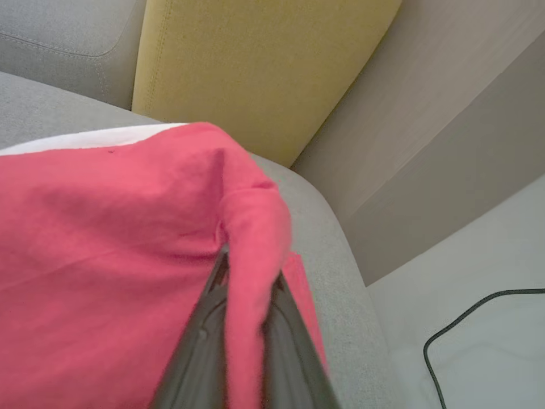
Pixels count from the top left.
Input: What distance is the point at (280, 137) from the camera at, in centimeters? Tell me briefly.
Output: The point at (280, 137) lies at roughly 49.1 centimeters from the camera.
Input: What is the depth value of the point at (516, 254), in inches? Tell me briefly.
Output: Along the camera's viewing axis, the point at (516, 254) is 17.6 inches out.
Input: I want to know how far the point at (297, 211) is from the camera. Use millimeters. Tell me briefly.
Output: In camera coordinates, the point at (297, 211) has a depth of 359 millimeters.
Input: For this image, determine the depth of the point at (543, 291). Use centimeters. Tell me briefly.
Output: Measured from the camera, the point at (543, 291) is 38.5 centimeters away.
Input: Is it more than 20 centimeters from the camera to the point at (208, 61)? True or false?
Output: true
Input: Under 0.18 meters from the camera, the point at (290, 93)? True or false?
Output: false
